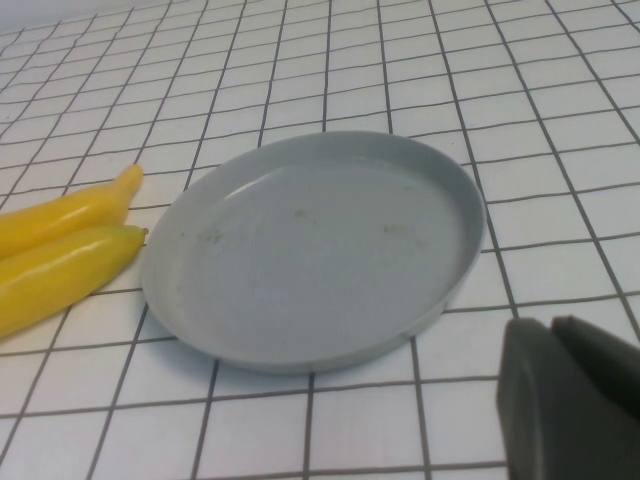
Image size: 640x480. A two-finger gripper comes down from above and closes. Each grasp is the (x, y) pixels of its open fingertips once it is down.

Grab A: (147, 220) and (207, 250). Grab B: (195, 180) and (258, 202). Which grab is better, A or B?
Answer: B

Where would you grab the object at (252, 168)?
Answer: [[191, 384], [235, 332]]

